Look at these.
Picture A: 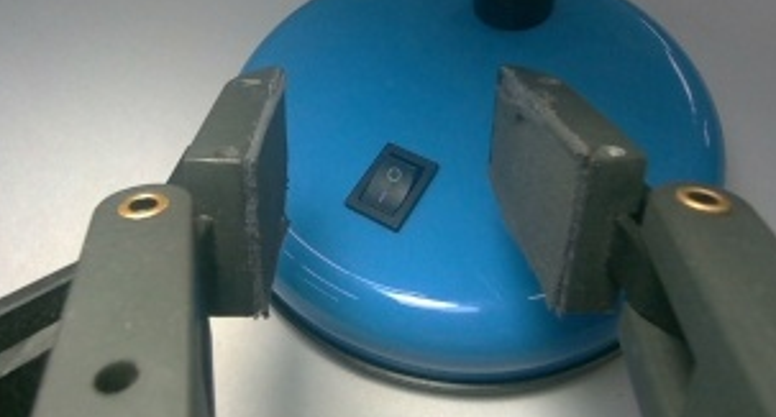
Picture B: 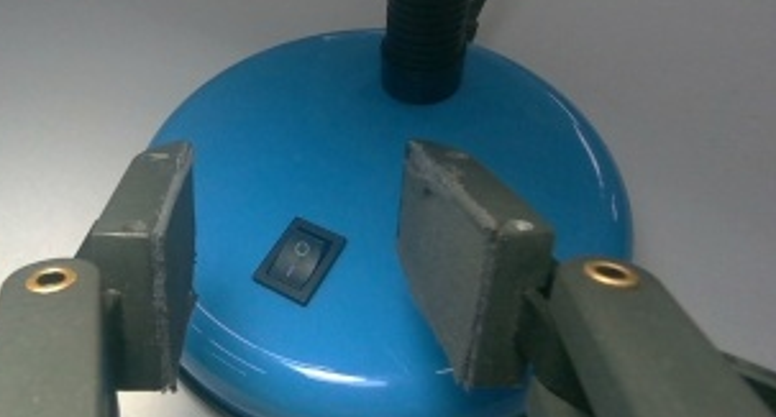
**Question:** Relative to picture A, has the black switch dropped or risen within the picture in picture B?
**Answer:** dropped

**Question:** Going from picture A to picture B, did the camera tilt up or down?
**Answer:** up

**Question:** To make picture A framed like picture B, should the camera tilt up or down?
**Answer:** up

